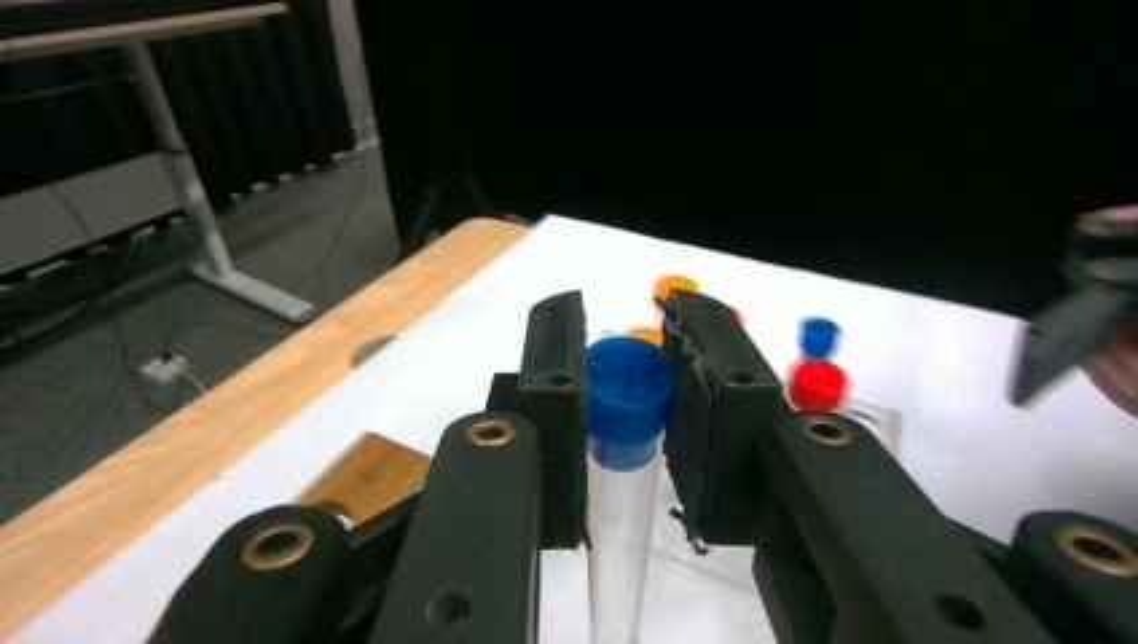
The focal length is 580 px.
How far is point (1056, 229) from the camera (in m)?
0.807
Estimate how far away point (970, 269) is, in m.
0.897
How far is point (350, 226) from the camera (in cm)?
196.1
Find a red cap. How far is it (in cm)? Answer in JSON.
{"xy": [819, 382], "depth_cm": 21.3}
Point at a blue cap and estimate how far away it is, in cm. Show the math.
Position in the image: (629, 368)
Edge pixels: (628, 339), (632, 467)
Apparent size = sqrt((632 - 628)^2 + (467 - 339)^2) = 128 px
Actual size ≈ 2.1 cm
Distance = focal length * actual size / apparent size = 580 * 2.1 / 128 = 9.5 cm
